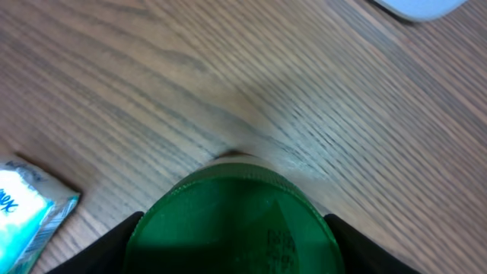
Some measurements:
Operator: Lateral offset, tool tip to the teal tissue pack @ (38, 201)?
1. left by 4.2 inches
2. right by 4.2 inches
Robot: 1
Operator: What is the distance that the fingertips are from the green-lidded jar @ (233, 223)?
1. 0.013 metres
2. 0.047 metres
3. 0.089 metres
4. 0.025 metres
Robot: 4
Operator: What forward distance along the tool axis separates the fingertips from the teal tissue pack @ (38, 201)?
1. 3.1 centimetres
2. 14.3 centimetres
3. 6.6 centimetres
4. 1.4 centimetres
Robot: 1
